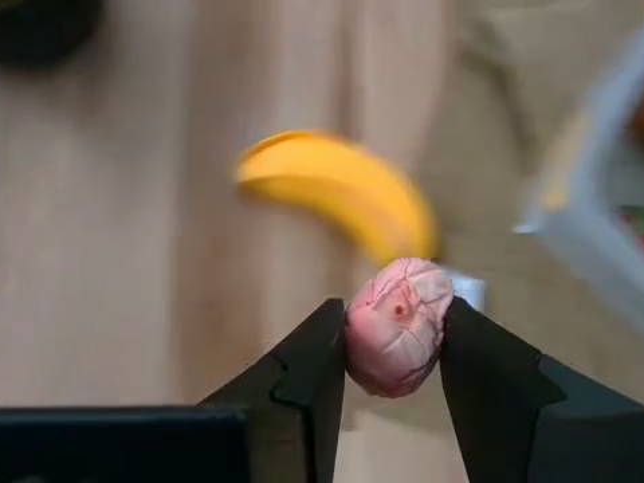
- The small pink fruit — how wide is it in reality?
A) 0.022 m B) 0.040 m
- A) 0.022 m
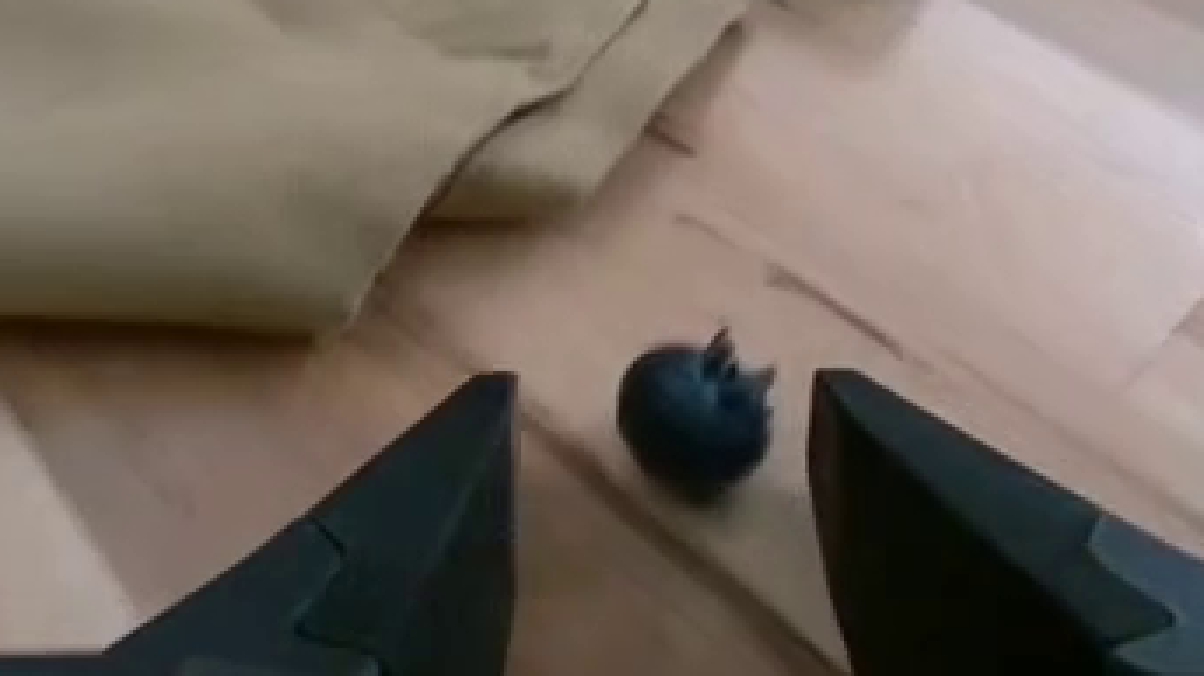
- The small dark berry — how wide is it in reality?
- 0.016 m.
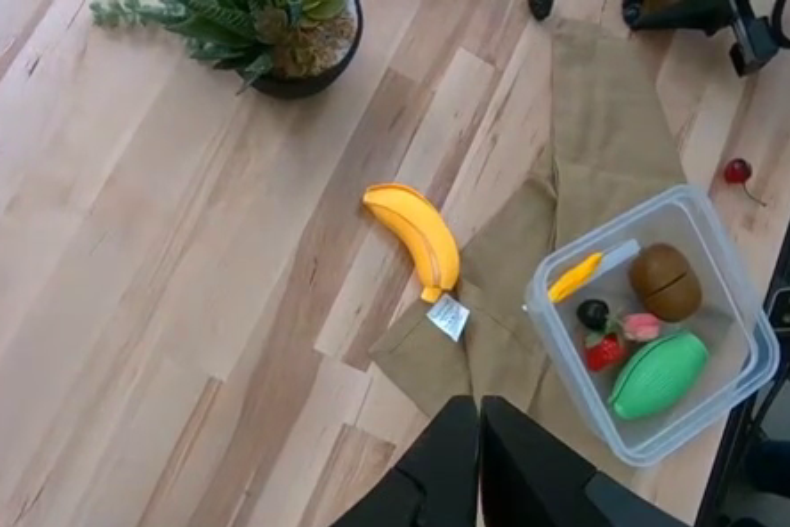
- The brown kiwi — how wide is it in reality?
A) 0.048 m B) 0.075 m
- A) 0.048 m
